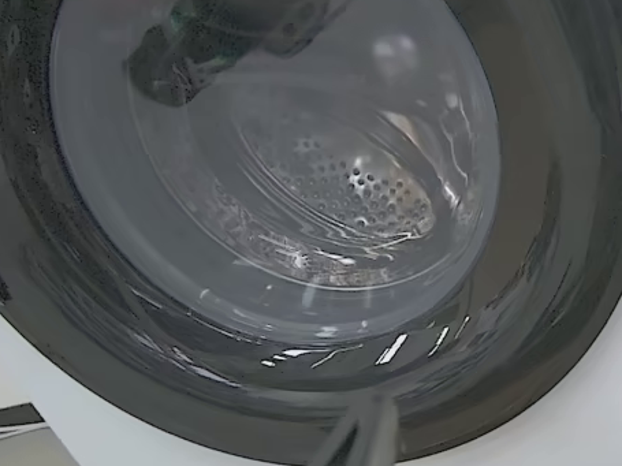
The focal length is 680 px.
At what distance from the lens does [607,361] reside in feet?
1.632

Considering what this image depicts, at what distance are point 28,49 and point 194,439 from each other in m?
0.305

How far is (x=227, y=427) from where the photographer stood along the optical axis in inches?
22.94

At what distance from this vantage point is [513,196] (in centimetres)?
46.2

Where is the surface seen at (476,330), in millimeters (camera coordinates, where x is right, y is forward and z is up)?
(120, 499, -71)

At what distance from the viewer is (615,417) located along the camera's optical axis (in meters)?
0.517

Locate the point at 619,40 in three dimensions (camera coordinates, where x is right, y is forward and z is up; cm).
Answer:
(18.0, 39.1, 11.8)

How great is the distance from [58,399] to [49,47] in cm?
29.9

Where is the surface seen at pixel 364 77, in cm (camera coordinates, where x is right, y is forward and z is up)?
(3.8, 49.8, 10.7)

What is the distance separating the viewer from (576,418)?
0.526 m

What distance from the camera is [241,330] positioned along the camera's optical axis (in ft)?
1.890

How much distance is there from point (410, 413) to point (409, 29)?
279mm

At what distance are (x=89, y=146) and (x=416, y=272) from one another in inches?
9.67

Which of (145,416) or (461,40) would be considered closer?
(461,40)

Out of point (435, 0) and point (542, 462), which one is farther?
point (542, 462)

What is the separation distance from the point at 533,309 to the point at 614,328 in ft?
0.242

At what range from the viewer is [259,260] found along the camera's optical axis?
0.576 metres

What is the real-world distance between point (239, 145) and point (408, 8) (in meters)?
0.165

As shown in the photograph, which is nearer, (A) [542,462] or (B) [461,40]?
(B) [461,40]

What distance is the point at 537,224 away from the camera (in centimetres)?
45.9

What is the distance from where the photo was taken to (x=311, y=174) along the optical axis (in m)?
0.544
